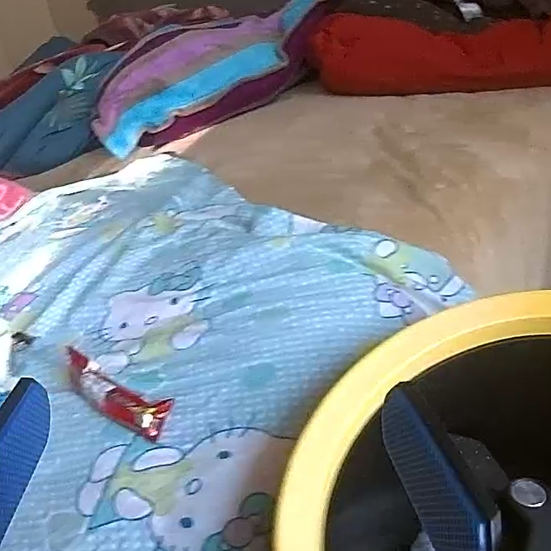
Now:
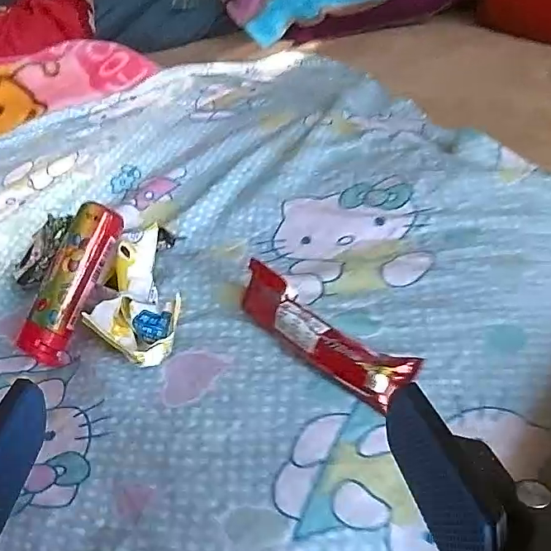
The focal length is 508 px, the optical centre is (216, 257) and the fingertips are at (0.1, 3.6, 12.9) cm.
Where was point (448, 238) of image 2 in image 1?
[225, 304]
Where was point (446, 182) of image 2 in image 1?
[228, 259]
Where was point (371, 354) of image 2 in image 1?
[144, 401]
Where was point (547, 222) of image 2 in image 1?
[312, 274]
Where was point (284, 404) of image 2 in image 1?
[87, 443]
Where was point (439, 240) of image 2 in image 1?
[218, 308]
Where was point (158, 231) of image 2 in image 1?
[13, 335]
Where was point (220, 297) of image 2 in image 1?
[57, 377]
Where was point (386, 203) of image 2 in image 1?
[181, 285]
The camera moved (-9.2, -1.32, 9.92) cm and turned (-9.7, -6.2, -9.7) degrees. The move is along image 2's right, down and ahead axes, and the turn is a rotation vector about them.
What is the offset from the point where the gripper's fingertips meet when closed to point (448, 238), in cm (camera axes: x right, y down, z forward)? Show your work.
Match in image 1: (225, 304)
Lens distortion: too large to triangulate
Depth ~ 28.0 cm
Right of the camera ~ 13.9 cm
Down from the camera ~ -1.1 cm
Offset = (right, down, depth) - fingertips = (13.9, -1.1, 28.0) - (0.1, 3.6, 12.9) = (13.8, -4.7, 15.1) cm
If I closed now, would that point be between the fingertips? no
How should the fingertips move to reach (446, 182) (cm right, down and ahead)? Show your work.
Match in image 1: (228, 259)
Lens distortion: too large to triangulate
Depth ~ 30.8 cm
Right of the camera ~ 15.2 cm
Down from the camera ~ -4.9 cm
Offset = (right, down, depth) - fingertips = (15.2, -4.9, 30.8) - (0.1, 3.6, 12.9) = (15.1, -8.5, 17.9) cm
If I closed now, would that point be between the fingertips? no
